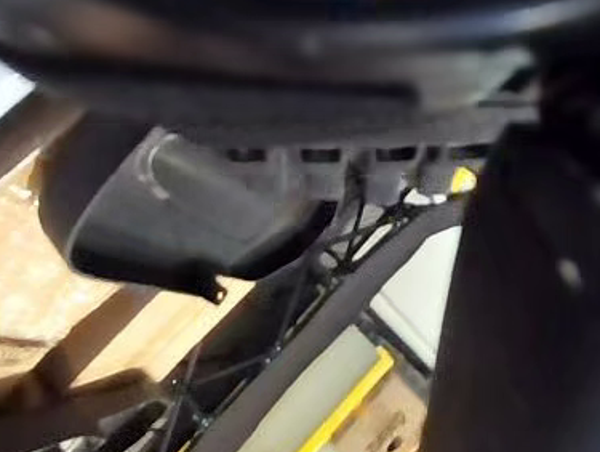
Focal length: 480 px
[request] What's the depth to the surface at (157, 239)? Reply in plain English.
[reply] The estimated depth of the surface at (157, 239) from the camera is 314 millimetres.
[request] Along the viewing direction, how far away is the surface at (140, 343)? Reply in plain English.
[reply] Seen from the camera, the surface at (140, 343) lies at a depth of 428 millimetres.
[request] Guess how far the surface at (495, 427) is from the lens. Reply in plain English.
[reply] The camera is separated from the surface at (495, 427) by 54 millimetres.
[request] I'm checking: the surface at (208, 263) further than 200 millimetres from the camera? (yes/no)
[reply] Yes.
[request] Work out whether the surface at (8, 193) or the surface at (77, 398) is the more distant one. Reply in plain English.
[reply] Of the surface at (8, 193) and the surface at (77, 398), the more distant from the viewpoint is the surface at (77, 398).
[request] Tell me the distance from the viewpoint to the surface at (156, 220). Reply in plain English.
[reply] The camera sees the surface at (156, 220) at a depth of 299 millimetres.
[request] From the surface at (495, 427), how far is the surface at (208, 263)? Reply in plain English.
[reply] Straight-line distance, the surface at (495, 427) to the surface at (208, 263): 340 millimetres.
